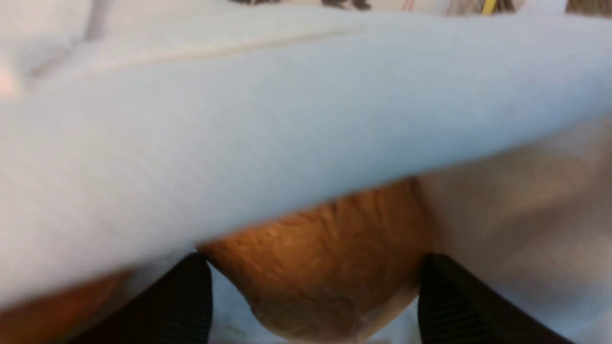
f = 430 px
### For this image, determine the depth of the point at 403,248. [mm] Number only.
110

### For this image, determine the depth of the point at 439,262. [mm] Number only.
107

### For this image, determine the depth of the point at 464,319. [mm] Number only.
90

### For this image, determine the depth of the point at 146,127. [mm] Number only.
109

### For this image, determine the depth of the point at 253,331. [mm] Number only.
140

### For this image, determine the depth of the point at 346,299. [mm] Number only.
104

